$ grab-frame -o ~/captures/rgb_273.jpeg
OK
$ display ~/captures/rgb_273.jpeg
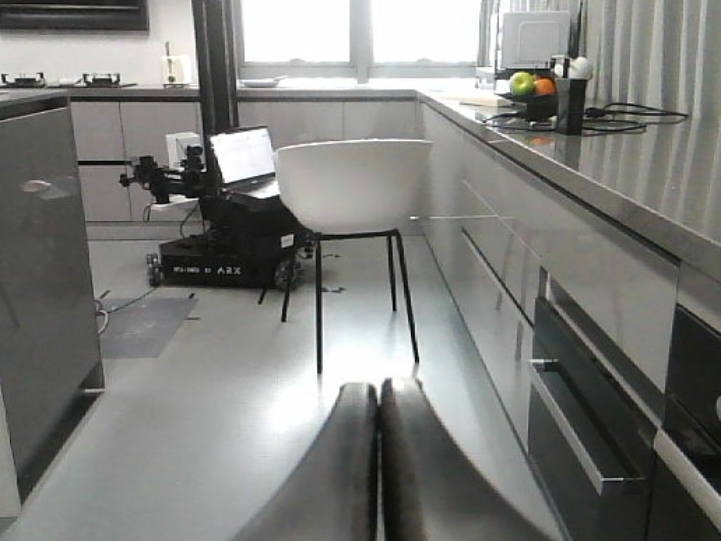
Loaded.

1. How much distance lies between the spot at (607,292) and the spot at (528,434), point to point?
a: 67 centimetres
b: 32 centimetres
a
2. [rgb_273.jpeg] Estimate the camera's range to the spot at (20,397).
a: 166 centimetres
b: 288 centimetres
a
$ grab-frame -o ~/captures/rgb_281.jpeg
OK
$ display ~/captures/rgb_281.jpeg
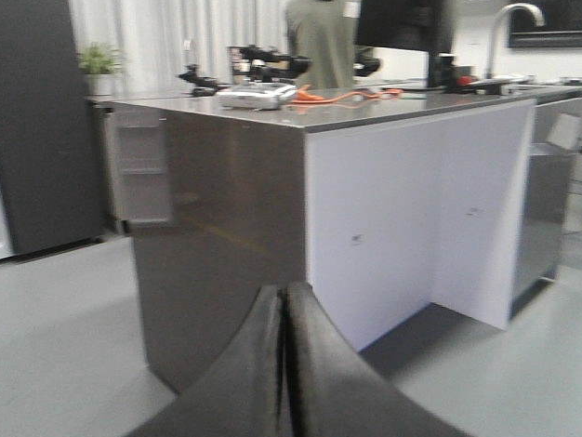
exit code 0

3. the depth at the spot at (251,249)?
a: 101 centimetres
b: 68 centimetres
a
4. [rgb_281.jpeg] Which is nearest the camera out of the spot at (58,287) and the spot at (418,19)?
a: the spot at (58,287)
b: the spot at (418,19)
b
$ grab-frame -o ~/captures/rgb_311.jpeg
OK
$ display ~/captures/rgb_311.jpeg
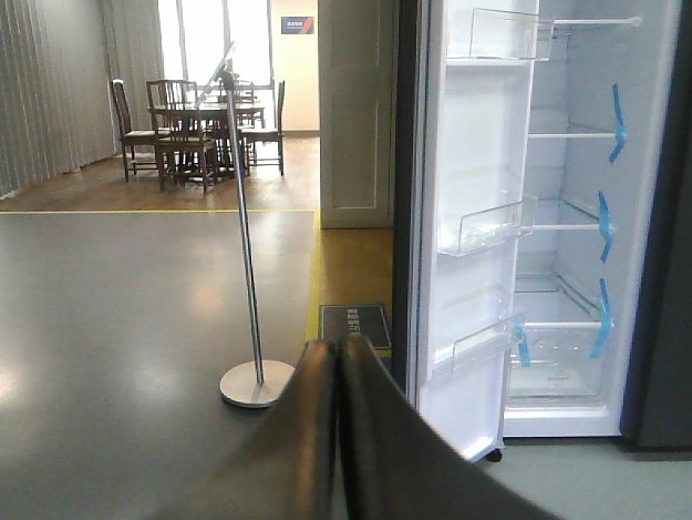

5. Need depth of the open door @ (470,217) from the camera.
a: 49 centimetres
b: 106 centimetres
b
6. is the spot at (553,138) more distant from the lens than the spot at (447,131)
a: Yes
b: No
a
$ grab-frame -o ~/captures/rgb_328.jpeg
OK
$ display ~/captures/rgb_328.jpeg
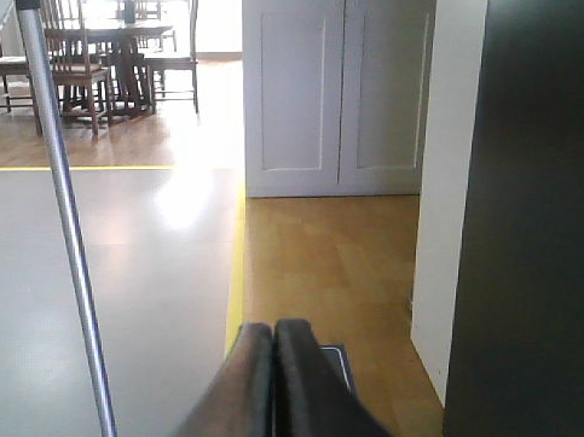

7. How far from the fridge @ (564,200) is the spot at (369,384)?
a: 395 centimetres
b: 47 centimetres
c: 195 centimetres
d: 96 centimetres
d
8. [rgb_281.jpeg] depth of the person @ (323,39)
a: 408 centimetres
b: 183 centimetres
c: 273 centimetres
b
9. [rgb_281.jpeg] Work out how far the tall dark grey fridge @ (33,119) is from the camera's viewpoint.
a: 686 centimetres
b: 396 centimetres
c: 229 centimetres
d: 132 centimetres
c
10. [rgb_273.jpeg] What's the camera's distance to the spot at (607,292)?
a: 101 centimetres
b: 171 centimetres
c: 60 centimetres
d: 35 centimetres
a
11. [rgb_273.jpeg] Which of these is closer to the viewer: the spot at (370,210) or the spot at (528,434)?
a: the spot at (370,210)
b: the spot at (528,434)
b
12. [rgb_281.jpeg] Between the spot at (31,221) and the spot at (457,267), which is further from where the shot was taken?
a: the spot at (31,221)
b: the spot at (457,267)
a
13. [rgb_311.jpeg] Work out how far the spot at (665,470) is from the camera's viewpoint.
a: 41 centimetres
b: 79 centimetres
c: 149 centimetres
c
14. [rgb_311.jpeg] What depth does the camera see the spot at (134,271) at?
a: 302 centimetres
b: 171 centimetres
a
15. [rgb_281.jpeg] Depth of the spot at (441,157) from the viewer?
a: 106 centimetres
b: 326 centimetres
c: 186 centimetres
c
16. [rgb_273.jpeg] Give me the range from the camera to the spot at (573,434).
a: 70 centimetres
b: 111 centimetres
b
